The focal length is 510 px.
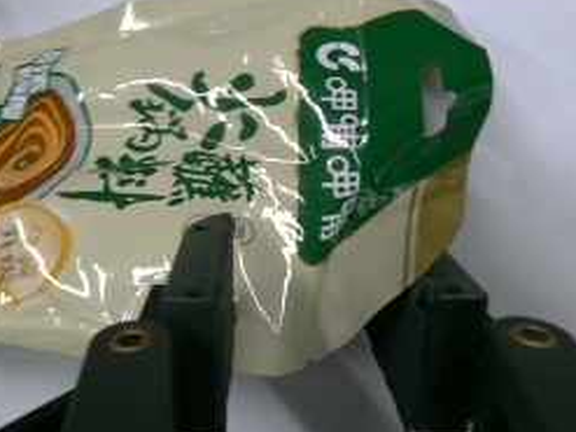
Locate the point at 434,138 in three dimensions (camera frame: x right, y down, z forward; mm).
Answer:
(29, -15, 101)

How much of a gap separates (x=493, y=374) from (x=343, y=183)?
43 mm

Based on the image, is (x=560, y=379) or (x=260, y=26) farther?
(x=260, y=26)

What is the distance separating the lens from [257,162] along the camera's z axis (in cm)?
11.0

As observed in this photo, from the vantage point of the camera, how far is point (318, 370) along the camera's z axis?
0.372 feet

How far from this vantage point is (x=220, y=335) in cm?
7.2

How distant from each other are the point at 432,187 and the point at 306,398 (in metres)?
0.054

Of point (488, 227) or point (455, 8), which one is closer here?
point (488, 227)

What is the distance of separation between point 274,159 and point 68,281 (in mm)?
49

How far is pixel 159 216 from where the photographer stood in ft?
0.354

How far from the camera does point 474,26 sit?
0.158m

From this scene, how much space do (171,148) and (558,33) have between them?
117mm

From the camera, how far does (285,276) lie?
9.4 centimetres

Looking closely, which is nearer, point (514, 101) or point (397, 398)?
point (397, 398)

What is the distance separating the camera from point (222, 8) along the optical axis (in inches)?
6.14

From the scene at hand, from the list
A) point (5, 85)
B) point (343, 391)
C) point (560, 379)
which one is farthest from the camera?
point (5, 85)

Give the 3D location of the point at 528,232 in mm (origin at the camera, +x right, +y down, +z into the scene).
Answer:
(57, 4, 124)

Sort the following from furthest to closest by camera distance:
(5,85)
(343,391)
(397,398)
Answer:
(5,85) → (343,391) → (397,398)

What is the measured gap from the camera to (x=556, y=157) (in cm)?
13.3

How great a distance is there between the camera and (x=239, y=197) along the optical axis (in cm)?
10.6

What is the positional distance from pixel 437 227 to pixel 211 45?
0.270 ft

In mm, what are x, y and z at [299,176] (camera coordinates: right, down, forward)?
(2, -8, 103)

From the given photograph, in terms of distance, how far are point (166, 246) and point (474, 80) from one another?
0.241 feet
